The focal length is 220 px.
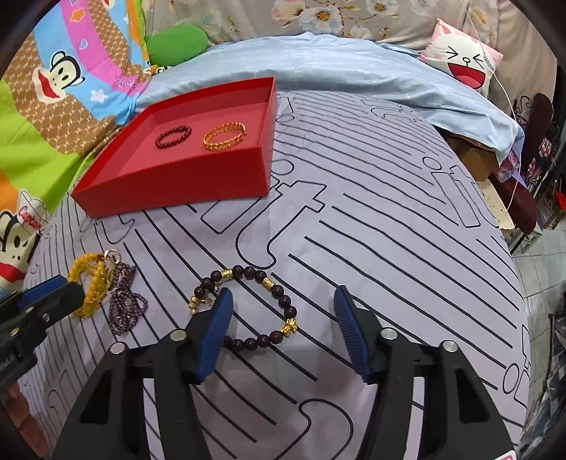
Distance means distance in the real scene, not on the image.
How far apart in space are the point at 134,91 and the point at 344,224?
2.376 ft

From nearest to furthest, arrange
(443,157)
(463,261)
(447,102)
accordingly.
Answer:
(463,261) → (443,157) → (447,102)

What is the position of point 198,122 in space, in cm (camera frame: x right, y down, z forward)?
(-13.9, -18.7, 30.1)

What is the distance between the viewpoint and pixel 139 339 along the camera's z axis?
12.4 centimetres

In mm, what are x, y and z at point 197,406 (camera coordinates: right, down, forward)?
(-54, 105, 99)

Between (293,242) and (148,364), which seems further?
(293,242)

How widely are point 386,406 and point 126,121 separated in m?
0.68

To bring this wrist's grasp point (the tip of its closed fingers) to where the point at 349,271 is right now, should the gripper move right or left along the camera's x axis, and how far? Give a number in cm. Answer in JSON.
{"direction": "right", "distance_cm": 4.3}

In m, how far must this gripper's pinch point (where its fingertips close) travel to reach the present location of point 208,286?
0.05

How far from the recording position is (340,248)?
0.15 meters

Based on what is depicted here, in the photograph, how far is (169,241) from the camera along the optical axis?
171 mm

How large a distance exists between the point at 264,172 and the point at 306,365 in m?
0.14

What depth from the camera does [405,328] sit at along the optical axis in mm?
115

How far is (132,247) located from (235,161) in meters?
0.13

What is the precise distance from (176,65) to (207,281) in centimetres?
107.4

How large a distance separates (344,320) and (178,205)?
0.576 ft

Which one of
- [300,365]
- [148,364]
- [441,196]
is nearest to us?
[148,364]

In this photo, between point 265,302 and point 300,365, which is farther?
point 265,302

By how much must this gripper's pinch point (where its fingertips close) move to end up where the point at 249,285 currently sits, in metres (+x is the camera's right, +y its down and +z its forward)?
(-0.025, -0.005, 0.015)

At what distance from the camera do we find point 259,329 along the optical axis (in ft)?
0.42

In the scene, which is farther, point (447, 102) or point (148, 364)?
point (447, 102)

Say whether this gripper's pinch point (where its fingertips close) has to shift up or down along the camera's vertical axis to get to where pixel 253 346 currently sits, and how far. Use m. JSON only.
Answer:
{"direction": "down", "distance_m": 0.027}

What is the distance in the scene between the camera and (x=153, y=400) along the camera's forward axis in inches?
3.86

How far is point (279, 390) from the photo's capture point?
0.342 ft

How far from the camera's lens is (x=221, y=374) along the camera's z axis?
0.11 meters

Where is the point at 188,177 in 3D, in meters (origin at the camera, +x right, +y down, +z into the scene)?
(-0.078, -0.049, 0.162)

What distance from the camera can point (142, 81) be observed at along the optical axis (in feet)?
1.58
